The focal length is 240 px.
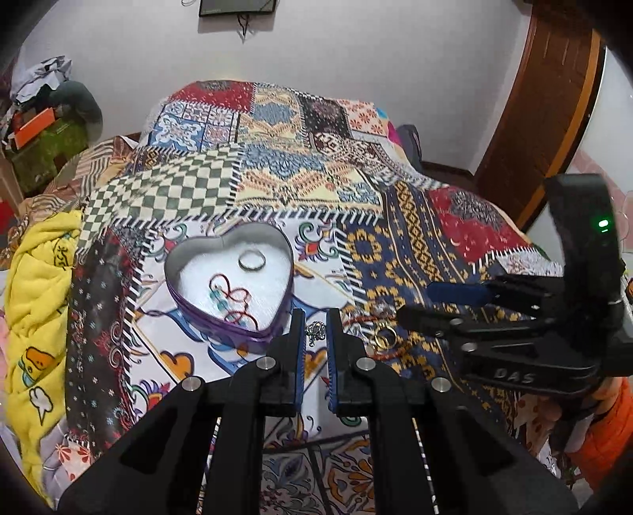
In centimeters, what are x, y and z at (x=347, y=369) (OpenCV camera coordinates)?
(1.0, 4.0, 7.8)

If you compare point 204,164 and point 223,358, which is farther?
point 204,164

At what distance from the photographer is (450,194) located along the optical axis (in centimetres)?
32.9

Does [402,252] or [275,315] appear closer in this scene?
[275,315]

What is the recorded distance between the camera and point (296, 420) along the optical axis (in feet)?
0.394

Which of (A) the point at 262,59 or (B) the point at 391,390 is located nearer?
(B) the point at 391,390

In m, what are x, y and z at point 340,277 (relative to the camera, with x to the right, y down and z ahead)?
(0.021, 0.020, 0.215)

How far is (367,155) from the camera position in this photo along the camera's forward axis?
0.574 meters

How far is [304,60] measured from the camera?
3.374ft

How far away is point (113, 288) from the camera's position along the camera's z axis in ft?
0.543

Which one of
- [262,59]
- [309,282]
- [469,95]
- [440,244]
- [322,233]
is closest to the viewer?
[309,282]

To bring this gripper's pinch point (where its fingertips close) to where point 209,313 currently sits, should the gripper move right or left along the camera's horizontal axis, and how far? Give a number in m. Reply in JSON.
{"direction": "left", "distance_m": 0.070}

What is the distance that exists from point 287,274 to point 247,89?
0.677m

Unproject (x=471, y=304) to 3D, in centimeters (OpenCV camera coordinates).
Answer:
(12.1, 3.9, 16.2)

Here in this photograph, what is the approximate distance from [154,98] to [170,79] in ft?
0.496

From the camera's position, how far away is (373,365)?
0.077 metres

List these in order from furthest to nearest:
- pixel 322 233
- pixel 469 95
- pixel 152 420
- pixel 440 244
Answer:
1. pixel 469 95
2. pixel 440 244
3. pixel 322 233
4. pixel 152 420

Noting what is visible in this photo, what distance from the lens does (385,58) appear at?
3.481 ft

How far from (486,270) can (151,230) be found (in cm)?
35.9

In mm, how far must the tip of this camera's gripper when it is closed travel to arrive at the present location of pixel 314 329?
50

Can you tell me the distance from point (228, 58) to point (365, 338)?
143.5cm

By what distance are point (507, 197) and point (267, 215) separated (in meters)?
1.965

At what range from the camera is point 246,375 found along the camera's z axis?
68mm

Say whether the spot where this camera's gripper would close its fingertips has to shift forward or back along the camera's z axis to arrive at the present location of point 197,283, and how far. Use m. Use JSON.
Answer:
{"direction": "forward", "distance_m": 0.028}

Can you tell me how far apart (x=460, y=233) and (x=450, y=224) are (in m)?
0.021

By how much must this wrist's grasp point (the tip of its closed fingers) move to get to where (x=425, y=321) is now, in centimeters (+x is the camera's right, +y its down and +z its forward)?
(6.7, 0.6, 0.5)

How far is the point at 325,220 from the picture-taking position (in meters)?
0.245
